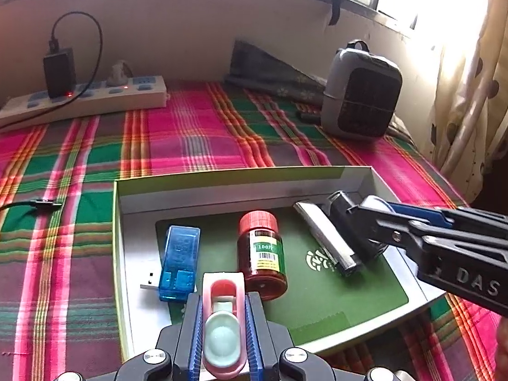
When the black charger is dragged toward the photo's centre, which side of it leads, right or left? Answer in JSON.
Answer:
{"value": "right"}
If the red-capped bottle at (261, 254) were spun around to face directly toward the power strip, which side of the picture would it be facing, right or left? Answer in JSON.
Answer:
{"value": "left"}
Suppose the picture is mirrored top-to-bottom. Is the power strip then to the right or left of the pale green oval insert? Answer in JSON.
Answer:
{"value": "left"}
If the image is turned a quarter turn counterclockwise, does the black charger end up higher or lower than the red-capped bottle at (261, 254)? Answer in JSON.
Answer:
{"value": "lower"}
